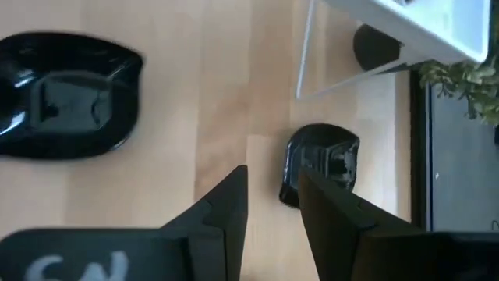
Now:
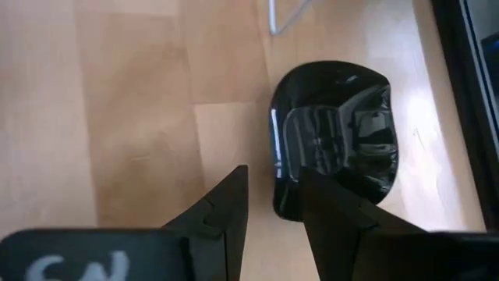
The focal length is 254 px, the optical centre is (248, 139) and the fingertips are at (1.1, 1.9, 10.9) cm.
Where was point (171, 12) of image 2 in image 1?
[244, 81]
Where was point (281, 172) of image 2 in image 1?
[286, 179]
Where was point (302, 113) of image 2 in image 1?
[305, 149]
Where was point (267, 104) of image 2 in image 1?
[286, 141]
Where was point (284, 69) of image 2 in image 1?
[301, 123]
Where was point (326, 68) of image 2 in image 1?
[322, 129]
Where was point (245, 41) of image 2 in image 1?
[281, 102]
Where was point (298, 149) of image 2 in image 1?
[298, 171]
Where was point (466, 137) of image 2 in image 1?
[410, 177]
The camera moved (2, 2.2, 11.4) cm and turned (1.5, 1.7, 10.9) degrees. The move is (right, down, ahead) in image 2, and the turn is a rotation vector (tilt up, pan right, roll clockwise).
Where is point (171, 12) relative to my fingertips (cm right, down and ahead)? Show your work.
In image 1: (244, 81)
Lens distortion: small
Corrected for the turn = (244, 81) rotated by (-1.5, -1.7, -10.9) degrees = (226, 90)
Parallax in y = 90 - 12 = 78 px
Pixels from centre = 90 - 139 = -49 px
Depth = (focal length * move down - pixels from centre * move ahead) / parallax = (254 * 2.2 - (-49) * 11.4) / 78 = (558.8 - (-558.6)) / 78 = 1117.4 / 78 = 14.3 cm
Right of the camera = (x - centre x) * depth / focal length = (171 - 248) * 14.3 / 254 = -4.3 cm
Down from the camera = (y - centre y) * depth / focal length = (12 - 139) * 14.3 / 254 = -7.2 cm
Offset = (right, down, depth) - fingertips = (-4.3, -7.2, 14.3) - (1.1, 1.9, 10.9) = (-5.4, -9.1, 3.4) cm
Between the fingers? no
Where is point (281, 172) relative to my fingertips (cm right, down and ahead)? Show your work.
In image 1: (286, 179)
Lens distortion: small
Corrected for the turn = (286, 179) rotated by (-1.5, -1.7, -10.9) degrees = (286, 178)
Parallax in y = 178 - 172 = 6 px, too small to triangulate
Estimated depth ~ 11.9 cm
Right of the camera = (x - centre x) * depth / focal length = (281 - 248) * 11.9 / 254 = 1.5 cm
Down from the camera = (y - centre y) * depth / focal length = (172 - 139) * 11.9 / 254 = 1.5 cm
Offset = (right, down, depth) - fingertips = (1.5, 1.5, 11.9) - (1.1, 1.9, 10.9) = (0.4, -0.4, 1.0) cm
Between the fingers? maybe
